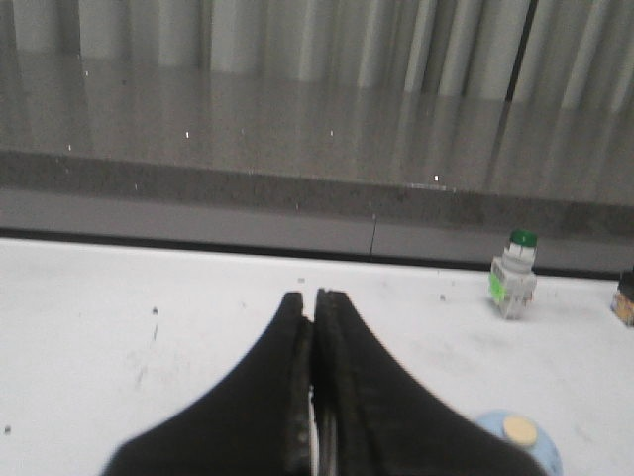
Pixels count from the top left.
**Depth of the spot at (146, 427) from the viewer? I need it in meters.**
0.312

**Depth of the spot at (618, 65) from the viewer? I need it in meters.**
1.114

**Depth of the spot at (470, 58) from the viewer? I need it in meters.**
1.111

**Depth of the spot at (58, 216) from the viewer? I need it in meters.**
0.515

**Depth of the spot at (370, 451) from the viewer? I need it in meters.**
0.063

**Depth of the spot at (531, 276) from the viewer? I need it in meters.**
0.454

